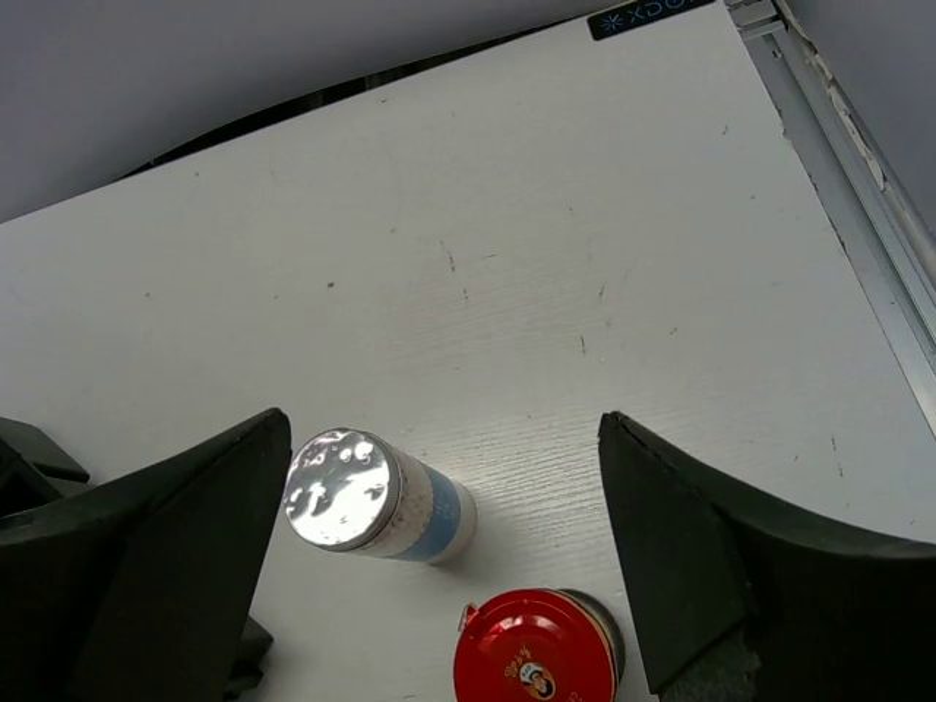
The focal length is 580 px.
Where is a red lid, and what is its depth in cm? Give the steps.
Pixel: (531, 644)
Edge pixels: (458, 645), (606, 645)
Apparent span = 606 - 458 = 148 px
True span: about 6.1 cm
Depth = focal length * true span / apparent span = 580 * 6.1 / 148 = 23.9 cm
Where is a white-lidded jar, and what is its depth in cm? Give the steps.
Pixel: (359, 496)
Edge pixels: (374, 556), (388, 443)
Apparent span = sqrt((388 - 374)^2 + (556 - 443)^2) = 114 px
True span: about 5.7 cm
Depth = focal length * true span / apparent span = 580 * 5.7 / 114 = 29.0 cm
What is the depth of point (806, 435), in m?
0.355
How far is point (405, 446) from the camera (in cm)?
43.0
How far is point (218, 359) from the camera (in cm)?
51.1
